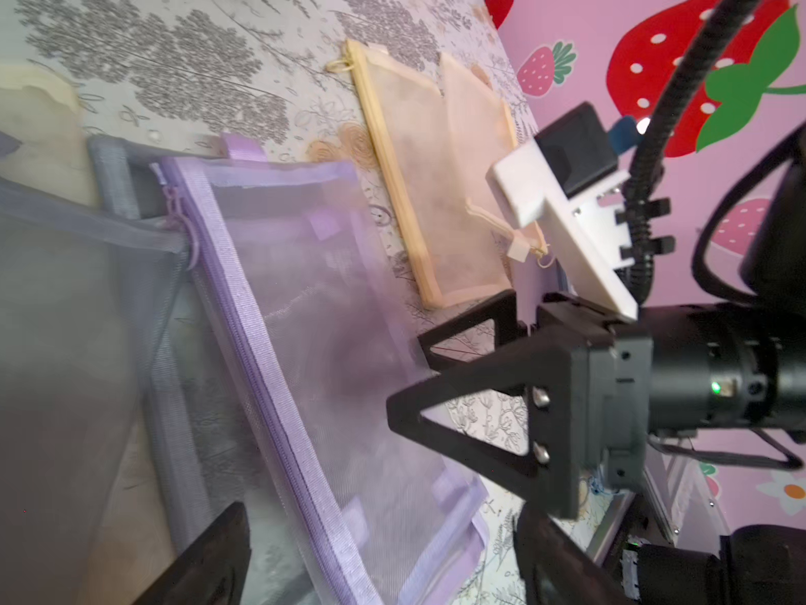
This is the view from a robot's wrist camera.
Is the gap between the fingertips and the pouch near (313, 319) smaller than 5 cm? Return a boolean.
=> False
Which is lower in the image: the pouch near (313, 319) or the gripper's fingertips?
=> The gripper's fingertips
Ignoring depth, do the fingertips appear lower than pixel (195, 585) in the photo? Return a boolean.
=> False
